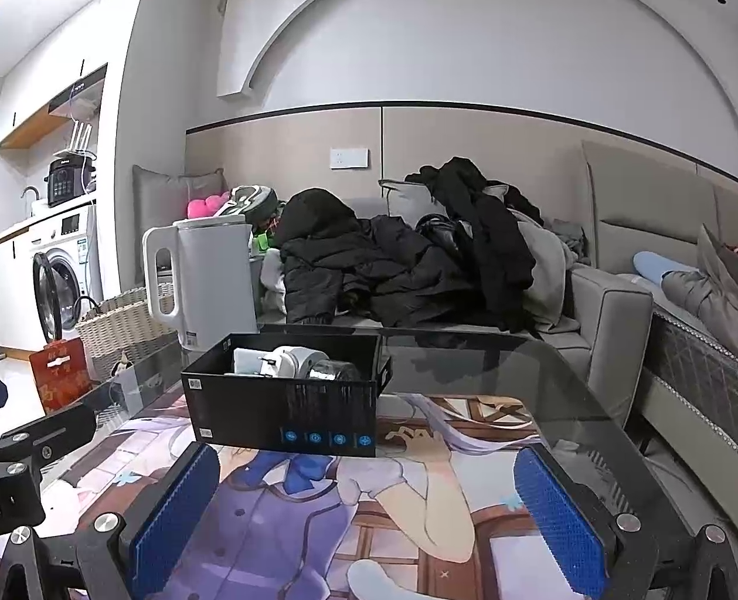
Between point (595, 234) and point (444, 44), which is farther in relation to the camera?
point (444, 44)

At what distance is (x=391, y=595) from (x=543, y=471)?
136 mm

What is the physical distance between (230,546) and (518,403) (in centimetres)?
32.5

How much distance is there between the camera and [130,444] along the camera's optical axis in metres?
0.27

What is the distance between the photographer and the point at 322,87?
1.49m

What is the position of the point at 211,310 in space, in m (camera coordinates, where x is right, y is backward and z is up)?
(-0.254, -0.545, -0.012)

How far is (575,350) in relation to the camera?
0.83 meters

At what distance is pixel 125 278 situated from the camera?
4.105 feet

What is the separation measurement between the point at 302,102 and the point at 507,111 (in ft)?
3.06

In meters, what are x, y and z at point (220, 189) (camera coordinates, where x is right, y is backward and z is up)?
(-0.700, -1.557, 0.542)

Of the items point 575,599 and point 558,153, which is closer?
point 575,599

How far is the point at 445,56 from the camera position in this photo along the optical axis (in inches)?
54.26

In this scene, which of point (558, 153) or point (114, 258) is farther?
point (558, 153)

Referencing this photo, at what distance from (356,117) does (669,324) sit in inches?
57.11

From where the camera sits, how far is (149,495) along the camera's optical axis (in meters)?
0.07

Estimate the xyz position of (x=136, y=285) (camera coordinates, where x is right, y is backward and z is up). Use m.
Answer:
(-0.999, -1.318, 0.091)

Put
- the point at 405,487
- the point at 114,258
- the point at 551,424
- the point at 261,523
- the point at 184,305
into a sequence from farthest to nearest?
the point at 114,258 > the point at 184,305 > the point at 551,424 > the point at 405,487 > the point at 261,523

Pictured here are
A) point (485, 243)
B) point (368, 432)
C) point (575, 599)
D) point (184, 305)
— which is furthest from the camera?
point (485, 243)

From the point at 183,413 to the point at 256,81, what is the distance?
1.75 meters

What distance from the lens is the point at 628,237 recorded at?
121.4cm

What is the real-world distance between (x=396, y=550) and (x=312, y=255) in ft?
3.37

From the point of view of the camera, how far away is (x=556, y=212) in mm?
1405

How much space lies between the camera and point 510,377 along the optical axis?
452 millimetres
